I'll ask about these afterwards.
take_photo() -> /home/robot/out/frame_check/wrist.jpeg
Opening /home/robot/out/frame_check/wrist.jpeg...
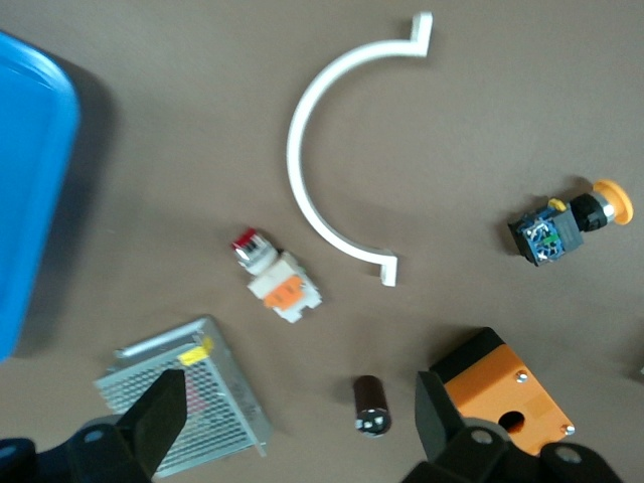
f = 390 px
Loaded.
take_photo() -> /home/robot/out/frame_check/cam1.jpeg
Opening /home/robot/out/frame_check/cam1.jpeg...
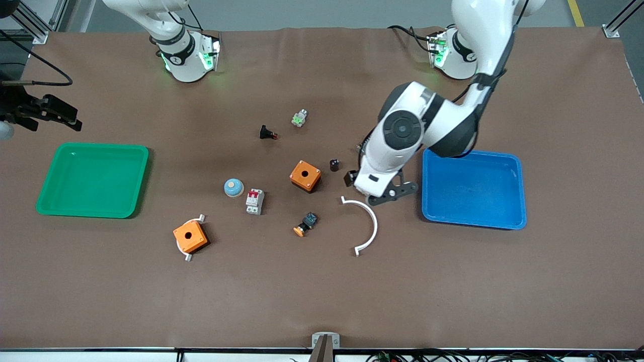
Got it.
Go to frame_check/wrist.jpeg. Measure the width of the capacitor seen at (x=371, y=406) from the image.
About 2.6 centimeters, judging by the image.
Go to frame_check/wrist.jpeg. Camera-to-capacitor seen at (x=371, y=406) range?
32.2 centimeters from the camera.
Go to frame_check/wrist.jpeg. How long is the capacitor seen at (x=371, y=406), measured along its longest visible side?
I'd put the capacitor seen at (x=371, y=406) at 5.1 centimeters.
